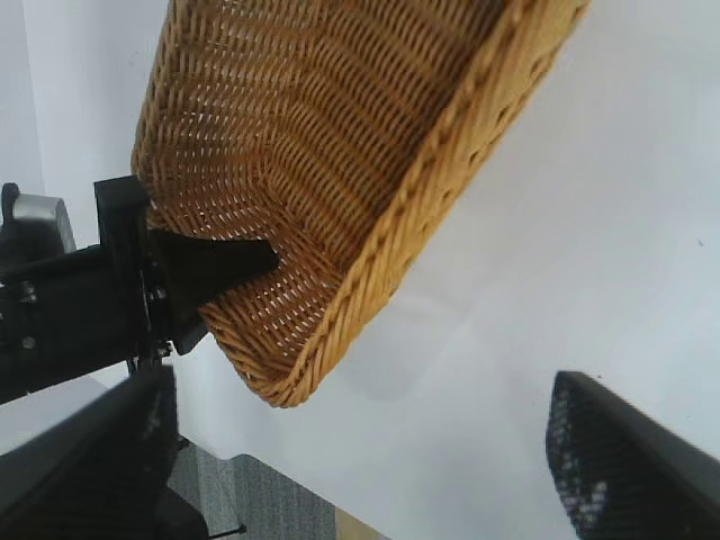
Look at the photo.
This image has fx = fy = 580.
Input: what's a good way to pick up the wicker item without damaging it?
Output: grip the rim gently
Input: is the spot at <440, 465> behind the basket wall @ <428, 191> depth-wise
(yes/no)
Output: yes
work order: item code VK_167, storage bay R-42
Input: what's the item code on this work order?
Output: the item code is VK_167.
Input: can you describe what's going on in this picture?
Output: a woven wicker basket sits on a plain pale surface, with a black robot gripper reaching in from the left over one end of it. the basket looks empty in the part that's visible. two dark, blurry shapes show at the bottom corners, and a bit of grey floor can be seen past the edge of the surface.
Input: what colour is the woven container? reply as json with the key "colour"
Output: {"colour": "brown"}
